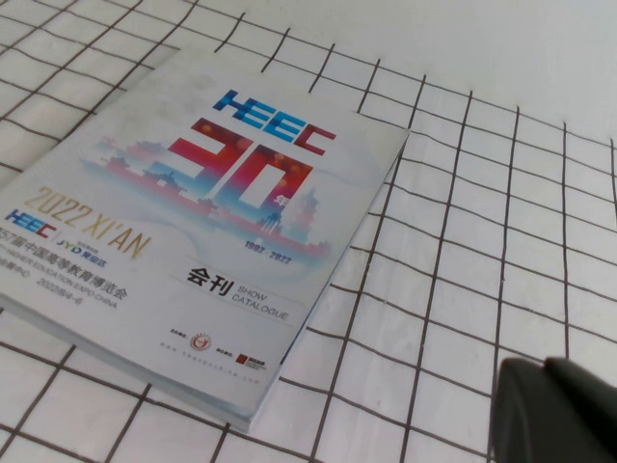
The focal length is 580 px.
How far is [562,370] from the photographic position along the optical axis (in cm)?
10.7

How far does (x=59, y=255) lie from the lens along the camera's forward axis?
0.358m

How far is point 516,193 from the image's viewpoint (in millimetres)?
501

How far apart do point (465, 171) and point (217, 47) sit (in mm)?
258

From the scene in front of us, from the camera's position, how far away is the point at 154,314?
0.344 metres

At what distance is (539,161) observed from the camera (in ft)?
1.761

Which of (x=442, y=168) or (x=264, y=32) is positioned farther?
(x=264, y=32)

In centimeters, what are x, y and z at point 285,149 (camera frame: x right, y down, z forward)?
(-1.7, -7.6, 46.9)

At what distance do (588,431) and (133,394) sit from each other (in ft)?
0.898

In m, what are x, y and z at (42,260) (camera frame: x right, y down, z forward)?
(-0.158, 0.010, 0.353)

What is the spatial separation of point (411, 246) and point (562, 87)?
0.267m

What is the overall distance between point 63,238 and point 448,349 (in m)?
0.254

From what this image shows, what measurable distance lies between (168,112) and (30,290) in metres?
0.192

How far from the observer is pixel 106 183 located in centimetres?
40.4

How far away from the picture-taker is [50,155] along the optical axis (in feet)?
1.349

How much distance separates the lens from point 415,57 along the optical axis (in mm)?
593

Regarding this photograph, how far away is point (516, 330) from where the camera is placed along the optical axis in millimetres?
401

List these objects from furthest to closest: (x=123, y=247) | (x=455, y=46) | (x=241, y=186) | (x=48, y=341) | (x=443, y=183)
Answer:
1. (x=455, y=46)
2. (x=443, y=183)
3. (x=241, y=186)
4. (x=123, y=247)
5. (x=48, y=341)

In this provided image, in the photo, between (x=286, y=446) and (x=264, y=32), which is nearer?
(x=286, y=446)

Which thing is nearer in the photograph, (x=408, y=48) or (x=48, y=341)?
(x=48, y=341)

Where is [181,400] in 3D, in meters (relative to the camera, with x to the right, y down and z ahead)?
(-0.068, 0.086, 0.321)

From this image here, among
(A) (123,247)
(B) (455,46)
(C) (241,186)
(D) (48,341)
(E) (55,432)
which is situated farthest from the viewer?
(B) (455,46)

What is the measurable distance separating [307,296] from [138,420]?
0.125 m
